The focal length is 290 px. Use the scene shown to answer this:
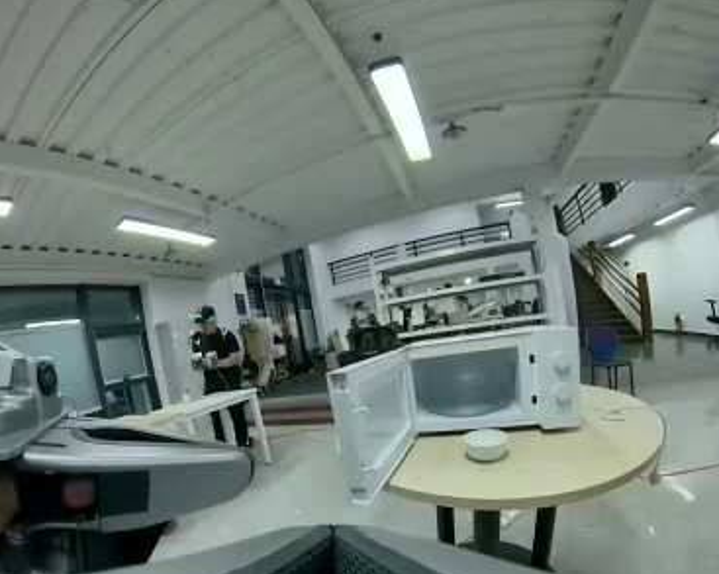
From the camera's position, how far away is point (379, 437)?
0.54m

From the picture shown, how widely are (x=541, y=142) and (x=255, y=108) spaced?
303.1cm

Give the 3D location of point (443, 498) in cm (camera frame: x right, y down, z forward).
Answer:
(16.6, 37.7, 44.3)

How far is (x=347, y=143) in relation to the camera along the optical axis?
117.31 inches

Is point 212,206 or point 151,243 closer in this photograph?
point 212,206

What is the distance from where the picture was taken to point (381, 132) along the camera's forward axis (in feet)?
8.39

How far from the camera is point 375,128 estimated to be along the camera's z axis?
2498 mm

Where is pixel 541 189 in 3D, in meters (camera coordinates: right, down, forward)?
(2.319, -1.366, 3.679)

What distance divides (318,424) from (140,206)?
11.116ft

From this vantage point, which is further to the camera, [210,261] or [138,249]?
[210,261]

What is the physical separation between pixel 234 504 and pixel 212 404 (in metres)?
0.82

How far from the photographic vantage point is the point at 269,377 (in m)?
4.93

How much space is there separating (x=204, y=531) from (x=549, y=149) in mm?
5129

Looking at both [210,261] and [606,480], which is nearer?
[606,480]

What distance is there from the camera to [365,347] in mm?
1863

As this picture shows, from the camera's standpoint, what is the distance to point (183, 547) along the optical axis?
116.7 cm

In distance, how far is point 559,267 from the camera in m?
3.54

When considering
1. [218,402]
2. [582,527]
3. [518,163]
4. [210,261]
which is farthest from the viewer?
[210,261]

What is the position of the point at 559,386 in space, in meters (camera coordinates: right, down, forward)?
(0.487, 0.210, 0.618)

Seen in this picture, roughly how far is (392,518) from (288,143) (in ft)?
10.25

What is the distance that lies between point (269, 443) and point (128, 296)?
3.32 meters

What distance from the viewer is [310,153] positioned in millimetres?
3004

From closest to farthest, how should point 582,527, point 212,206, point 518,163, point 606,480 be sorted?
1. point 606,480
2. point 582,527
3. point 212,206
4. point 518,163
